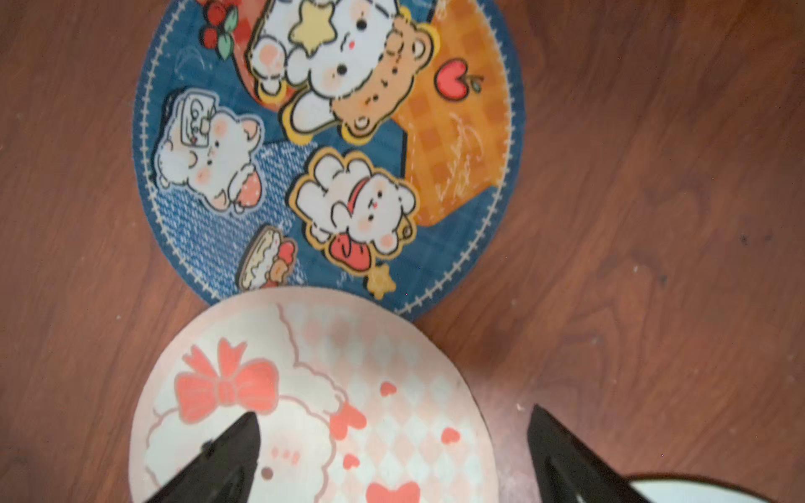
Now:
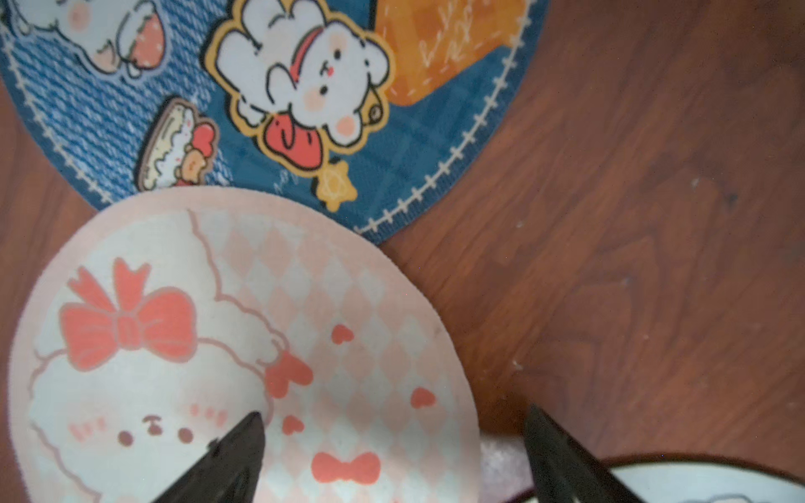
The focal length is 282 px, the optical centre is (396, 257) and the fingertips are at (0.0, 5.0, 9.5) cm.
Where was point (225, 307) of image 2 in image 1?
[301, 372]
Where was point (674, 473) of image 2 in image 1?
[651, 488]
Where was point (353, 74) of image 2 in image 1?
[390, 207]
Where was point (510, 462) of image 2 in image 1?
[521, 486]
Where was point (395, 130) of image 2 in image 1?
[421, 242]
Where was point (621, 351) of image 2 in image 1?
[598, 393]
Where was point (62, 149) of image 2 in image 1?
[185, 262]
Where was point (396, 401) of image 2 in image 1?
[430, 439]
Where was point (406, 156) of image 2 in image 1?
[430, 259]
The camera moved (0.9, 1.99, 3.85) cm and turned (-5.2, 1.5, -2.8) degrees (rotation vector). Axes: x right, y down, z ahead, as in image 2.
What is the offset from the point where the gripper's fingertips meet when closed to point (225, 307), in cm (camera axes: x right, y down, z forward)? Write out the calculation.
In image 1: (301, 372)
Lens distortion: small
With the camera's turn undone = (301, 372) rotated by (5.2, -1.5, 2.8) degrees = (291, 339)
Disparity in x = 291 - 225 = 66 px
Pixels from centre = 291 - 396 = -105 px
Depth = (focal length · move right - pixels from centre · move ahead) / disparity = (282 · 0.9 - (-105) · 3.85) / 66 = (253.8 - (-404.25)) / 66 = 658.05 / 66 = 10.0 cm
Right of the camera = (x - centre x) · depth / focal length = (225 - 396) · 10.0 / 282 = -6.1 cm
Down from the camera = (y - centre y) · depth / focal length = (307 - 257) · 10.0 / 282 = 1.8 cm
From the fingertips = (right, down, depth) - fingertips = (-6.1, 1.8, 10.0) - (0.0, 5.0, 9.5) = (-6.1, -3.2, 0.5) cm
Would closing now pinch that exact spot? no
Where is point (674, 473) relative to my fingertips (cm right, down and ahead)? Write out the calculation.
In image 1: (651, 488)
Lens distortion: small
With the camera's turn undone = (651, 488) rotated by (5.2, -1.5, 2.8) degrees = (612, 454)
Disparity in x = 612 - 674 = -62 px
Pixels from centre = 612 - 396 = 216 px
Depth = (focal length · move right - pixels from centre · move ahead) / disparity = (282 · 0.9 - 216 · 3.85) / (-62) = (253.8 - 831.6) / (-62) = -577.8 / (-62) = 9.3 cm
Right of the camera ≈ 9.3 cm
Down from the camera ≈ 6.7 cm
From the fingertips = (right, down, depth) - fingertips = (9.3, 6.7, 9.3) - (0.0, 5.0, 9.5) = (9.3, 1.7, -0.2) cm
Would closing now pinch that exact spot? no
